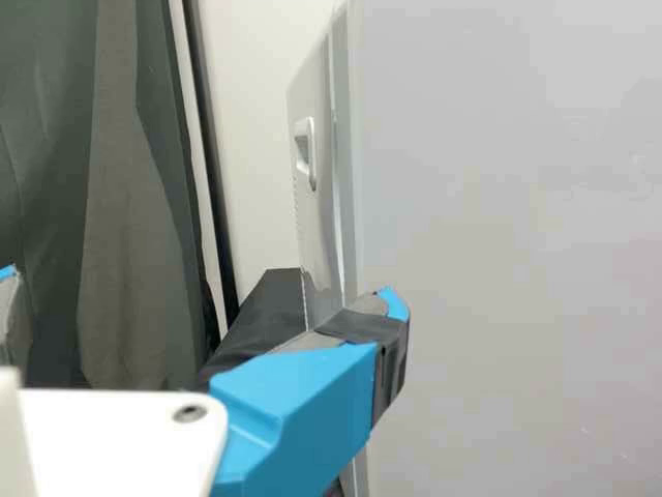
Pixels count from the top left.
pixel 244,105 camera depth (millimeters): 497
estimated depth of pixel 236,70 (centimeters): 49
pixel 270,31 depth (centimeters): 48
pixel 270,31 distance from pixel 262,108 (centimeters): 7
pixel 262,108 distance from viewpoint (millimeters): 495
